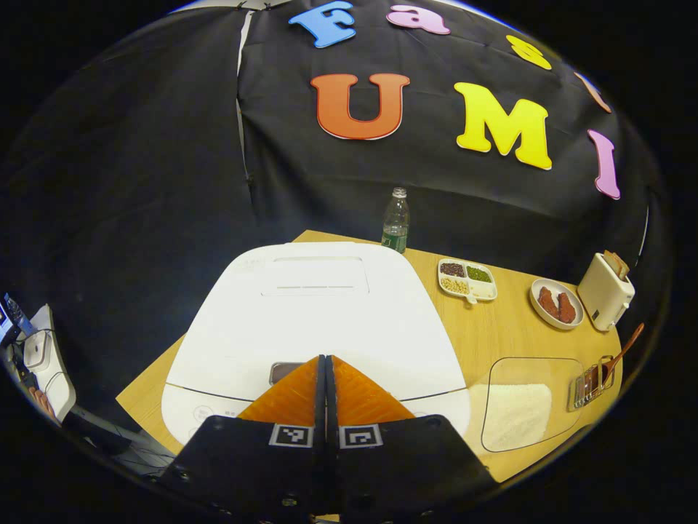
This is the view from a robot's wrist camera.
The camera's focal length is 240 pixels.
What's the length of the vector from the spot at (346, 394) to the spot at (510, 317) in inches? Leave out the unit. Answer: 18.8
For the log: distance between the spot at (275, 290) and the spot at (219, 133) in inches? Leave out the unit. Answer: 32.0
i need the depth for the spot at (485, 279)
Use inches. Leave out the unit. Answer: 20.4
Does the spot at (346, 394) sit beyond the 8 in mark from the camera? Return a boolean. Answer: false
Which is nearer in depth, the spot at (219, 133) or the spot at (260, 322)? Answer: spot at (260, 322)
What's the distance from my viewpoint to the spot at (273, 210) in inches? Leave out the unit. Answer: 37.1
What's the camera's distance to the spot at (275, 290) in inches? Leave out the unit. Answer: 8.7
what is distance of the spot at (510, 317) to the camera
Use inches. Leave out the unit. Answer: 16.1
